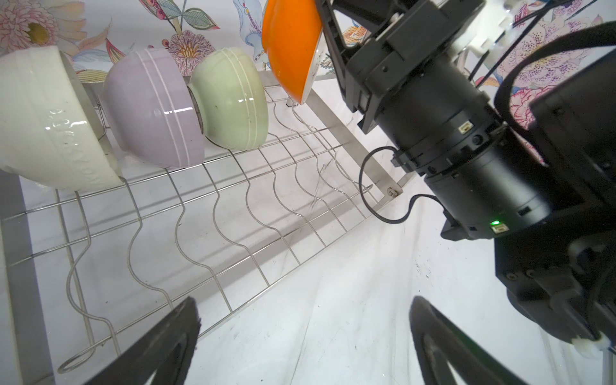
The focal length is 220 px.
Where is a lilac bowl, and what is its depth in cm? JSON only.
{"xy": [146, 100], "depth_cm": 18.2}
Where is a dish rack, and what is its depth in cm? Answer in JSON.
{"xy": [208, 230], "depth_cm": 26.3}
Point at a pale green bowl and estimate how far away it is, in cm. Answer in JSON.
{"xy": [225, 84], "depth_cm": 22.2}
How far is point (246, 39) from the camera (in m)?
0.431
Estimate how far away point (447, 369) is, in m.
0.079
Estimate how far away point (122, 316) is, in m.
0.198
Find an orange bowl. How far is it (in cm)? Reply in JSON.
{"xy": [292, 38], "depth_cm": 18.3}
